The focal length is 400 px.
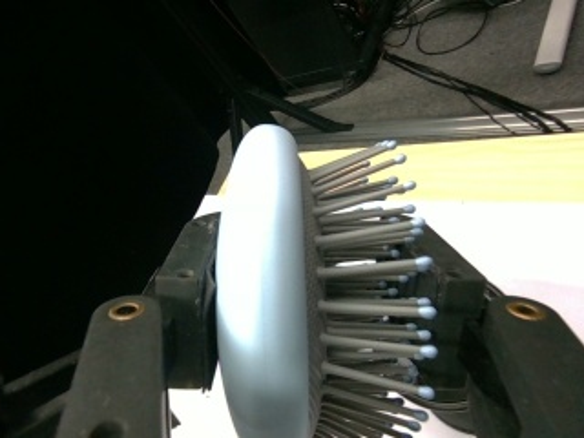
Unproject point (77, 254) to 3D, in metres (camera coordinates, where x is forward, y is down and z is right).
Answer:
(1.135, 0.105, -0.635)

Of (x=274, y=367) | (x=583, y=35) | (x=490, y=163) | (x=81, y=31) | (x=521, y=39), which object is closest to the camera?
(x=274, y=367)

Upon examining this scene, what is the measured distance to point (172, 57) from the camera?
141.8cm

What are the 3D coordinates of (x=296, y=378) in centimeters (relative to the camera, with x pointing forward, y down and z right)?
(7.0, 2.8, 0.1)

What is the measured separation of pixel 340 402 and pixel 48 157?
120.6cm

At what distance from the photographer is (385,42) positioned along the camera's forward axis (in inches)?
69.66

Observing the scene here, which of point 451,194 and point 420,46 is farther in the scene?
point 420,46

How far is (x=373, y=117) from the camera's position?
1564 millimetres

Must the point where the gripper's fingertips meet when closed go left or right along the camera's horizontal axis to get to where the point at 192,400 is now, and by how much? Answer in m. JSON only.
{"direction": "left", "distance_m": 0.115}

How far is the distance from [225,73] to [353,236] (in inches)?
59.09

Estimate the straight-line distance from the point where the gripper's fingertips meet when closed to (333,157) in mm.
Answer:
474

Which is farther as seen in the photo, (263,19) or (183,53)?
(263,19)

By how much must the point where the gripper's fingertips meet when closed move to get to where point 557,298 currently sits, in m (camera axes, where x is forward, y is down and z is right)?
(0.205, 0.055, 0.203)

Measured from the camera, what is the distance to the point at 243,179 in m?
0.080

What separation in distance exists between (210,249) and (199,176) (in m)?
1.552

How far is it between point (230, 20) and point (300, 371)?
155.2 centimetres

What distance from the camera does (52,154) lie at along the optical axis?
1062mm

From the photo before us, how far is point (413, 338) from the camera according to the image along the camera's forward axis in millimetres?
79

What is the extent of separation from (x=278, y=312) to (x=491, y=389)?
0.128 feet

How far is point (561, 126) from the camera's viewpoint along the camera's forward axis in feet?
3.712

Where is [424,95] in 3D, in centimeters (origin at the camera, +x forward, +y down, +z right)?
(148.2, -45.3, 48.3)

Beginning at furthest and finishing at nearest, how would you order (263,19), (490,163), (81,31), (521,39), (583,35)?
(263,19) → (521,39) → (583,35) → (81,31) → (490,163)

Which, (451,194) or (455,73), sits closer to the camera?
(451,194)

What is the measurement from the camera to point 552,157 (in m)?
0.405

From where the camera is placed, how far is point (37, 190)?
3.394 feet

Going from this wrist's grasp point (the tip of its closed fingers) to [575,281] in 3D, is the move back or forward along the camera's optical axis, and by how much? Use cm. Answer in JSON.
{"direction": "forward", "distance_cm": 20.5}

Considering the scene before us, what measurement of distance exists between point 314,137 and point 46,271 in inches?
43.78
